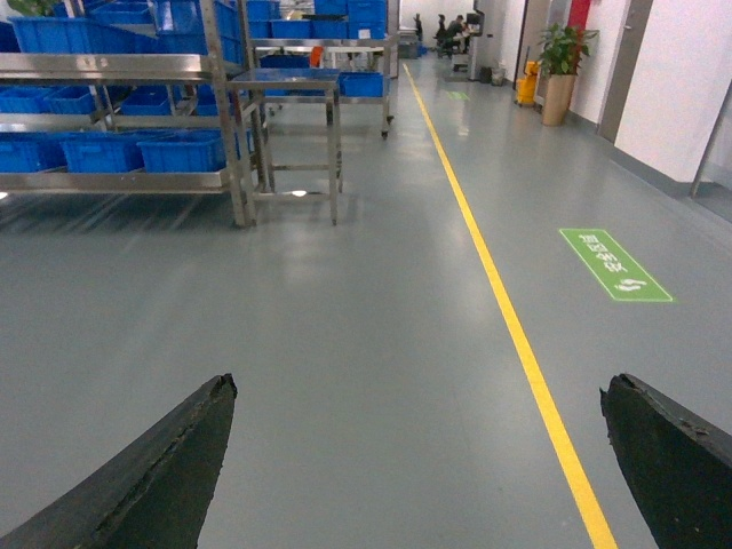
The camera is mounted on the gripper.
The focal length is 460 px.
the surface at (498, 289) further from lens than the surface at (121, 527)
Yes
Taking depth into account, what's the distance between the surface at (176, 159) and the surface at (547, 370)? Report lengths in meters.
1.97 m
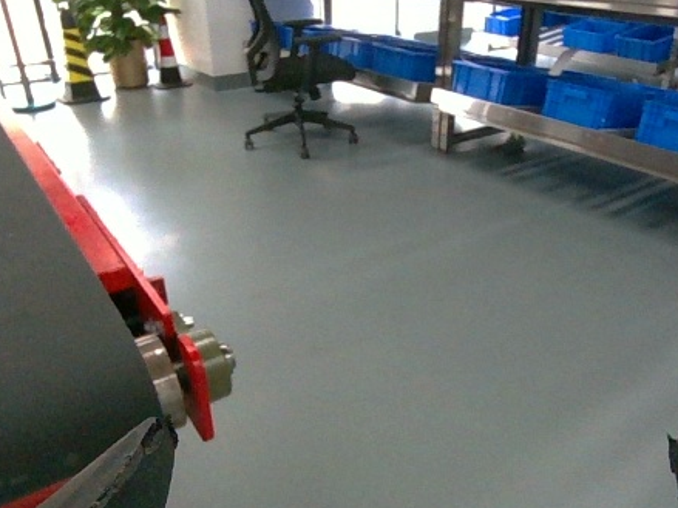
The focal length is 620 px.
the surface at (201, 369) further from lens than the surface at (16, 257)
No
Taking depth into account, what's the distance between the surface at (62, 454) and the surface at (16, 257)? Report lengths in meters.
0.26 m
